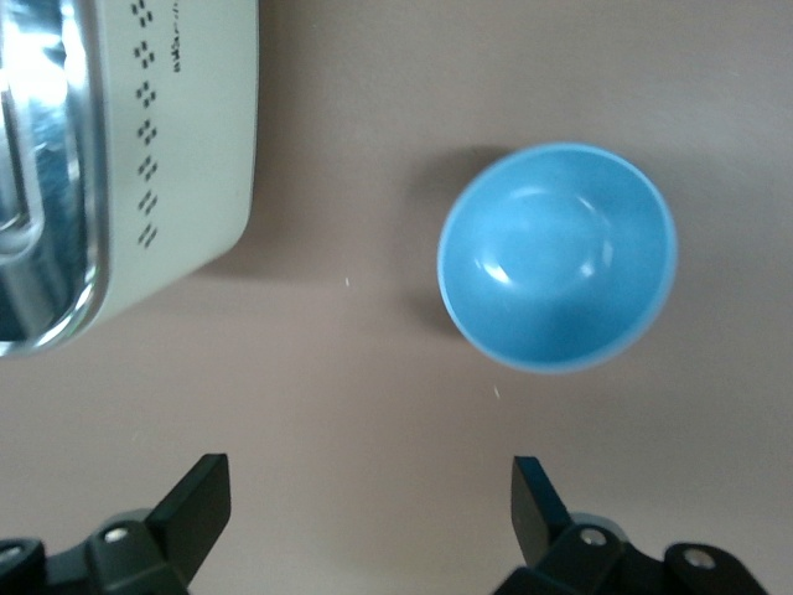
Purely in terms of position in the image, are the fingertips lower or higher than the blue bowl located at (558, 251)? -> The fingertips are lower in the image.
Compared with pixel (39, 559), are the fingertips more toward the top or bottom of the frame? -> The fingertips are closer to the top edge than pixel (39, 559).
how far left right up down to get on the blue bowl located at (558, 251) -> Aligning the claw with the blue bowl in the end effector's frame takes 11.2 cm right and 8.3 cm up.
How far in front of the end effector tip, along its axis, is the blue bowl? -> Along the tool axis, the blue bowl sits beyond the tool tip by 15.3 cm.
